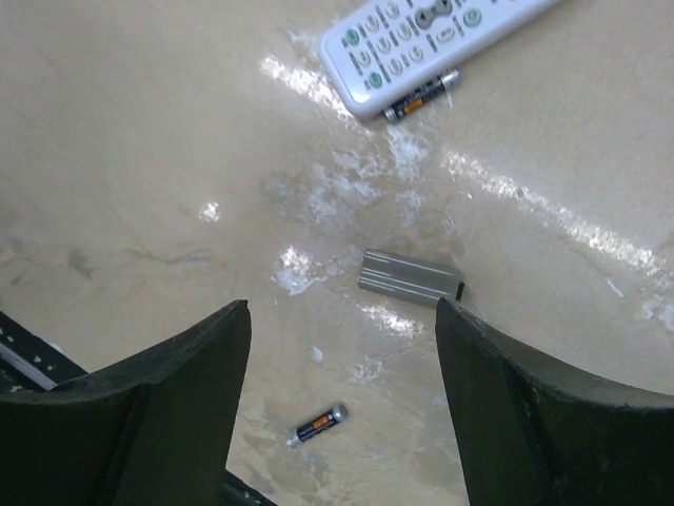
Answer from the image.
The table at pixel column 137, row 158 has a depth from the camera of 270 mm.
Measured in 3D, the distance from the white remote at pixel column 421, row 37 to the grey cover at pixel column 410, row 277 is 124 mm.
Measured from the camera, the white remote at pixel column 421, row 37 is 201 mm away.
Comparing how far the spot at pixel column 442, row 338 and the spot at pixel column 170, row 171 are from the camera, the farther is the spot at pixel column 170, row 171.
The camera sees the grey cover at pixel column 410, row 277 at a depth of 236 mm.
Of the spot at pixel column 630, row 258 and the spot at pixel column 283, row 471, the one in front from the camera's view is the spot at pixel column 630, row 258.
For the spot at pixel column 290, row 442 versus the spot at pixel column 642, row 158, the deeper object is the spot at pixel column 290, row 442.
